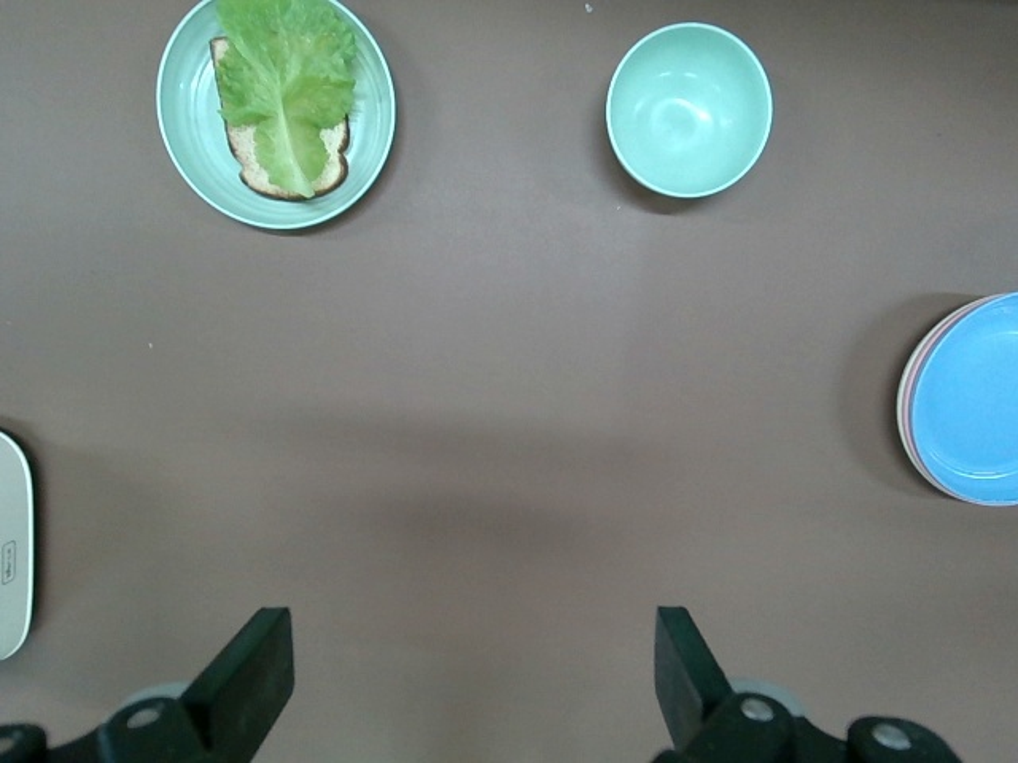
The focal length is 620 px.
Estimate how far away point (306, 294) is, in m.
0.556
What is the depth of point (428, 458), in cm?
57.6
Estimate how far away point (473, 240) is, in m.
0.551
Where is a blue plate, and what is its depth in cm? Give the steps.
Location: (971, 399)
Opposite edges: (963, 317), (963, 499)
Apparent size = 499 − 317 = 182 px
Real size ≈ 16.7 cm
Depth = focal length × real size / apparent size = 620 × 16.7 / 182 = 56.9 cm
